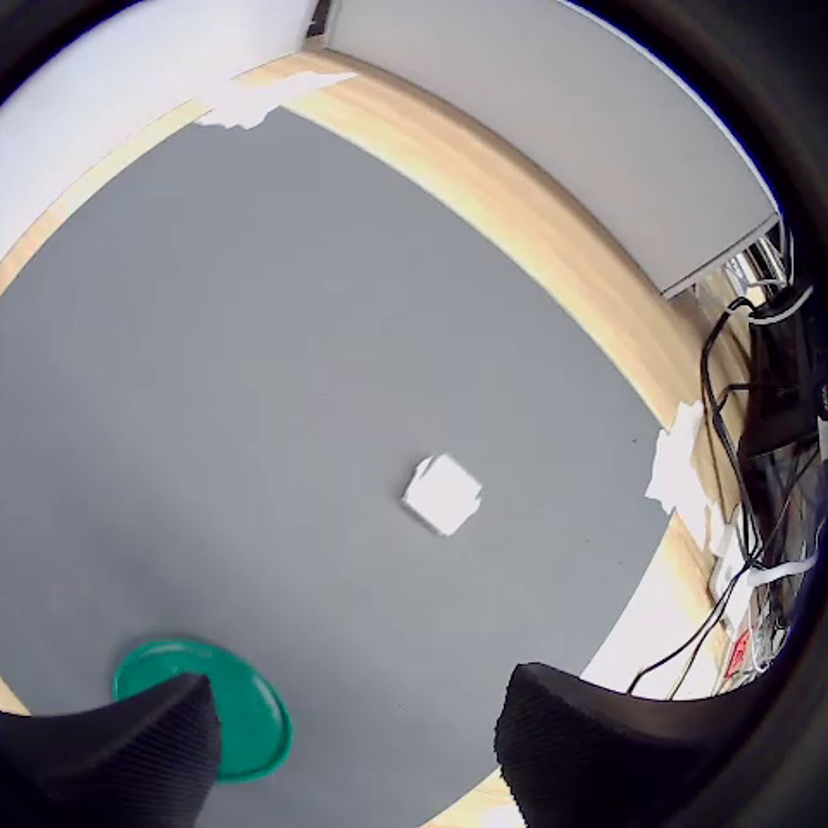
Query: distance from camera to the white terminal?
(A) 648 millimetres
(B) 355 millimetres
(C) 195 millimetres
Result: (C)
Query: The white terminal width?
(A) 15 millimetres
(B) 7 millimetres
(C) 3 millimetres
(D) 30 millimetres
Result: (D)
